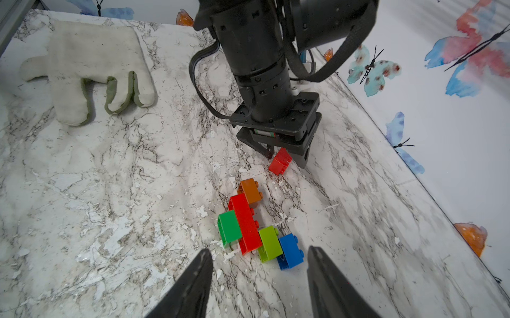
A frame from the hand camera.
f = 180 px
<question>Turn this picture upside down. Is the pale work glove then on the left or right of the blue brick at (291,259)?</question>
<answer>right</answer>
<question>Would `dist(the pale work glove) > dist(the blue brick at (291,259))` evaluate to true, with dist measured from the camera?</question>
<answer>yes</answer>
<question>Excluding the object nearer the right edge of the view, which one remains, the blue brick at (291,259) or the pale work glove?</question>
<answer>the pale work glove</answer>
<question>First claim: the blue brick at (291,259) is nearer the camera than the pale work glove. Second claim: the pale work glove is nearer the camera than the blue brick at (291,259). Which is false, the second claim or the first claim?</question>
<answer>the second claim</answer>
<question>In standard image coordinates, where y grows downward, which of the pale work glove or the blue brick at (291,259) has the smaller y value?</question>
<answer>the pale work glove</answer>
